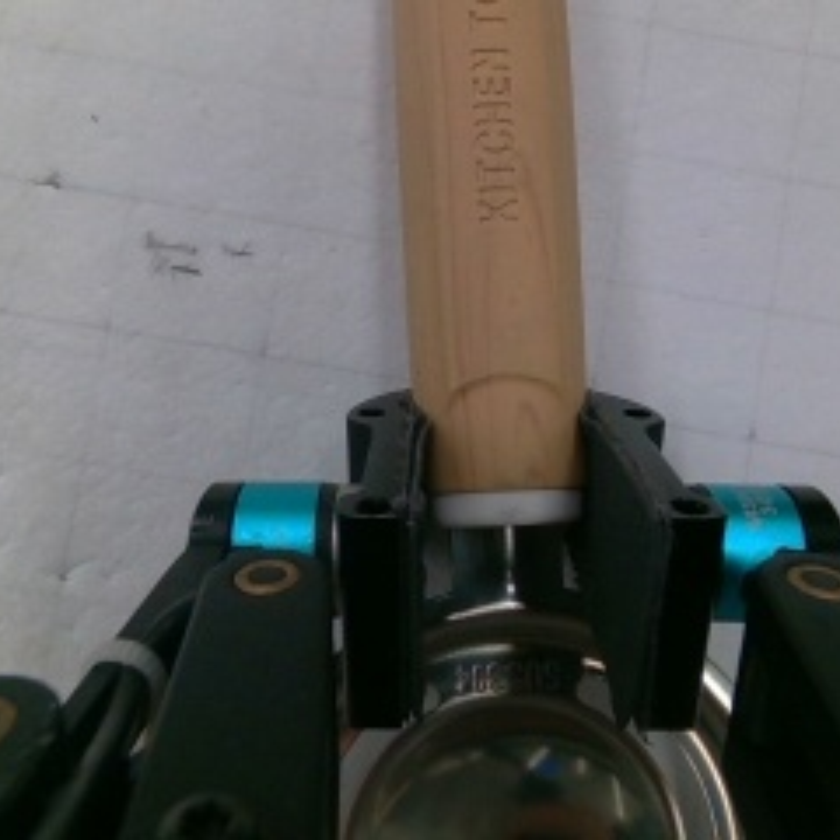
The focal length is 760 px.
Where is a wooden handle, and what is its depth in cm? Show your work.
Pixel: (481, 47)
Endpoints: (408, 248), (576, 240)
Size in pixels = √((576 − 408)² + (248 − 240)²) = 168 px
Physical size ≈ 1.9 cm
Distance = focal length × physical size ÷ size in pixels = 760 × 1.9 ÷ 168 = 8.6 cm
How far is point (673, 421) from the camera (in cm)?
11.0
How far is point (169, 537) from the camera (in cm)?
10.8
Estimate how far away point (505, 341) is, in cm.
8.1
